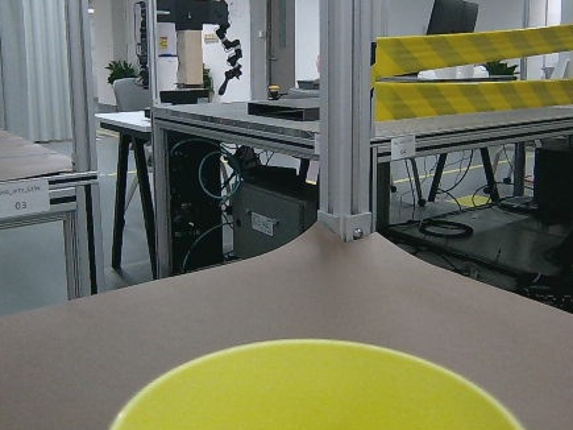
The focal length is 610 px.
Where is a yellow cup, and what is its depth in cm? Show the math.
Pixel: (294, 401)
Endpoints: (129, 402), (497, 402)
Apparent span = 497 - 129 = 368 px
Actual span ≈ 10.3 cm
Depth = focal length * actual span / apparent span = 610 * 10.3 / 368 = 17.1 cm
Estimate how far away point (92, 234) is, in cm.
100.7
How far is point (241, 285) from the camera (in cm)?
43.5
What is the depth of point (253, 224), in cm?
222.1
